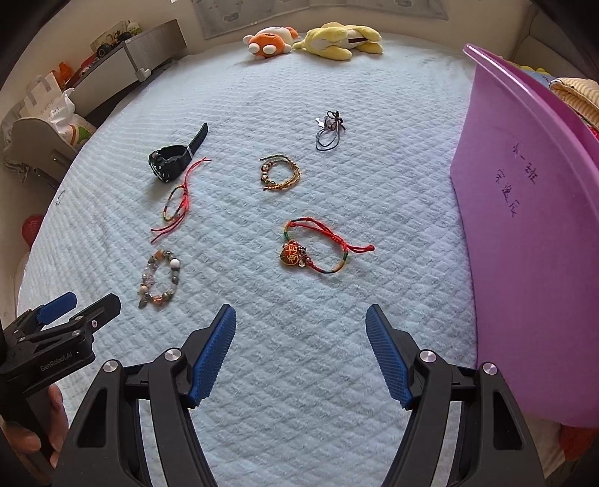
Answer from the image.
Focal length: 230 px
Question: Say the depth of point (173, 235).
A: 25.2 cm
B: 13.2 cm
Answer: A

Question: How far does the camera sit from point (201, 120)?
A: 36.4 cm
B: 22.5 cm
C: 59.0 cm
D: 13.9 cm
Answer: A

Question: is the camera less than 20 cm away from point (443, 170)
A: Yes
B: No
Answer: B

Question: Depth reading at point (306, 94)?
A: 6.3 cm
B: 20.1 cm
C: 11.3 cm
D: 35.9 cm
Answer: D

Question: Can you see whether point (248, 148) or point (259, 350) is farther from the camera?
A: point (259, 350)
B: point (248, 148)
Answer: B

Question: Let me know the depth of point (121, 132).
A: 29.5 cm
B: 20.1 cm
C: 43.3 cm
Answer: C

